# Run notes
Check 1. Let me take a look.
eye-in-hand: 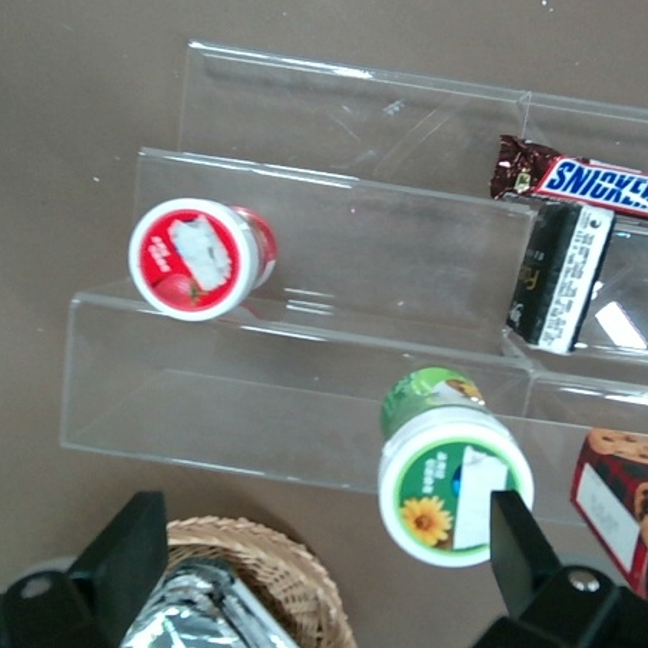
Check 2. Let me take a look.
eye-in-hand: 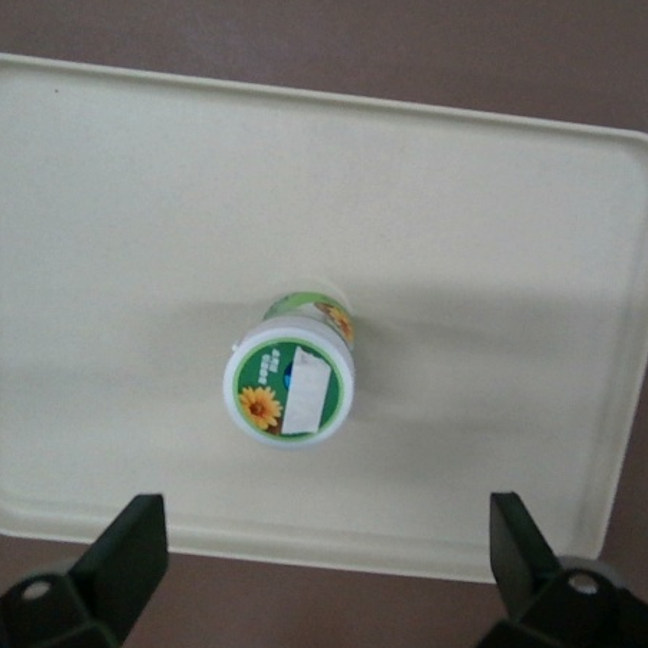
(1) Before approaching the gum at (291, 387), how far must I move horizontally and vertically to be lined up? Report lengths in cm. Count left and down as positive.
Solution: [2.1, -1.1]
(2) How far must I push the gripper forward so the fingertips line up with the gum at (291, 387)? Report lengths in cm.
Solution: 7.2
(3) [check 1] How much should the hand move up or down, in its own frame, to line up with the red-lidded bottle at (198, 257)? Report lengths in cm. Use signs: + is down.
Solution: -6.4
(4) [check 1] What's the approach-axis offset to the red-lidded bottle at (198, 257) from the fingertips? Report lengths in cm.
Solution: 9.7
